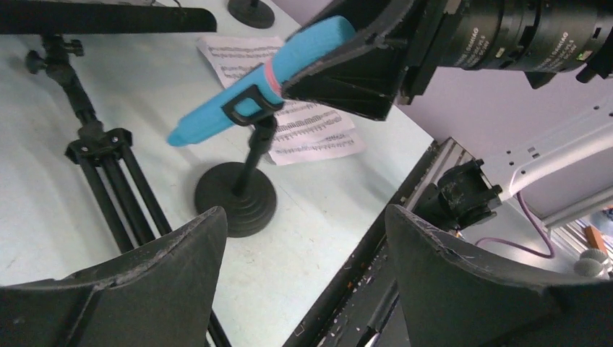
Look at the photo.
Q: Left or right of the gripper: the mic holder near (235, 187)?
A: left
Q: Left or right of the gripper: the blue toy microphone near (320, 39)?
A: right
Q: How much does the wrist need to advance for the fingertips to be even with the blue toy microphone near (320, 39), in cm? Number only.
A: 12.9
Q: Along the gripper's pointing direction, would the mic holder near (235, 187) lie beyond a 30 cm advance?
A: No
